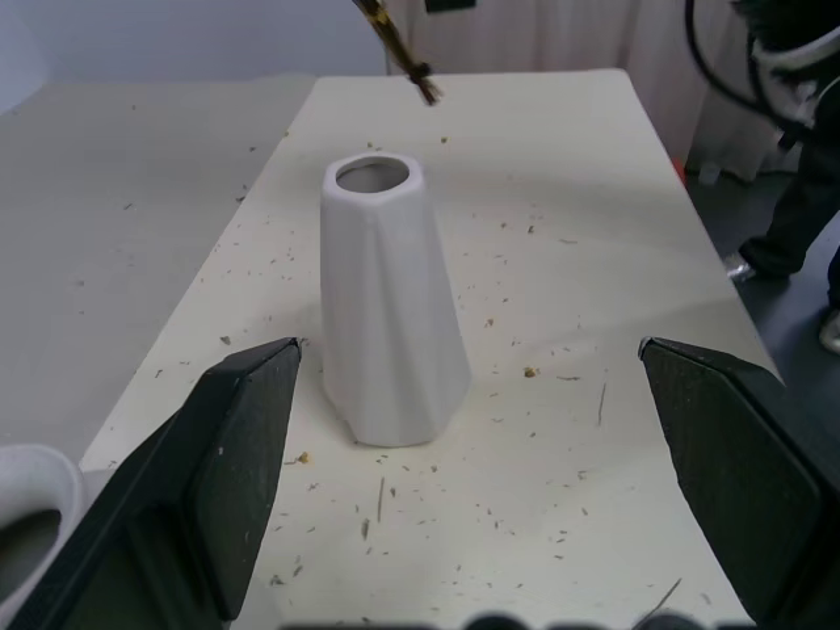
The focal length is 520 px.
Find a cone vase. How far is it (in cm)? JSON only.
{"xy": [387, 302], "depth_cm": 21.8}
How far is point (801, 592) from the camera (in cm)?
6.4
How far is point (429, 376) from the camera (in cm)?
24.8
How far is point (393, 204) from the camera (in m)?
0.20
